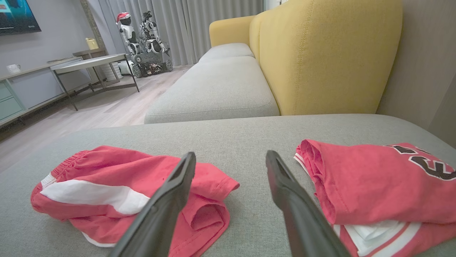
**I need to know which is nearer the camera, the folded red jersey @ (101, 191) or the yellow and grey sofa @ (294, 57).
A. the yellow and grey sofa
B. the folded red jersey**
B. the folded red jersey

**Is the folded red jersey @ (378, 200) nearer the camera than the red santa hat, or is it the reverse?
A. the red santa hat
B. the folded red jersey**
B. the folded red jersey

